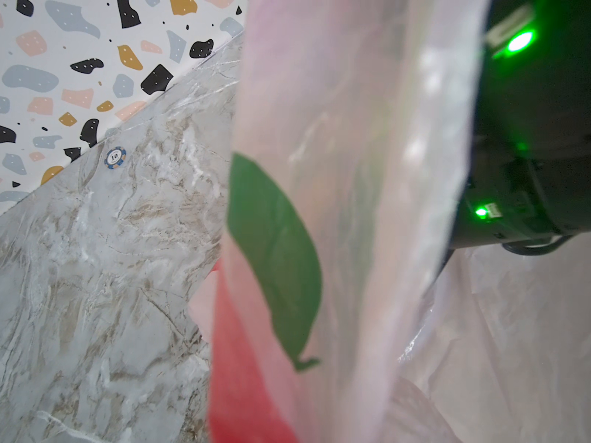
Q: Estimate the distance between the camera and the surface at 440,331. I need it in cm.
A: I'd say 23.1 centimetres.
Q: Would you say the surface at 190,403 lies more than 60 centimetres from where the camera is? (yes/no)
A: no
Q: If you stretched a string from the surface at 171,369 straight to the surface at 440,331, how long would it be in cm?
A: They're about 28.1 centimetres apart.
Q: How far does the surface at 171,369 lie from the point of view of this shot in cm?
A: That's 26.5 centimetres.
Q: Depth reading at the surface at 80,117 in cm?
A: The camera is 42.4 centimetres from the surface at 80,117.
